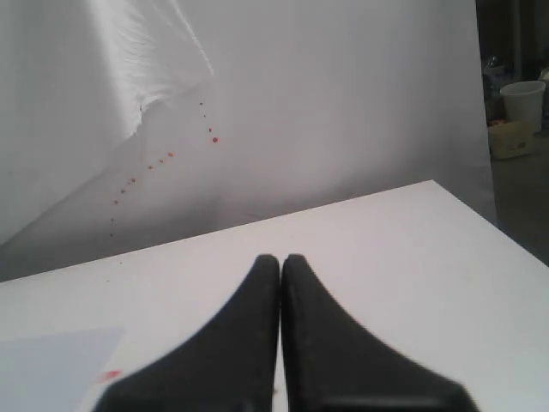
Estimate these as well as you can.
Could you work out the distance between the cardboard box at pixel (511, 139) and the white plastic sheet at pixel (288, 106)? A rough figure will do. 2.34 metres.
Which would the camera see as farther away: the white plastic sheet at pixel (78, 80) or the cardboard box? The cardboard box.
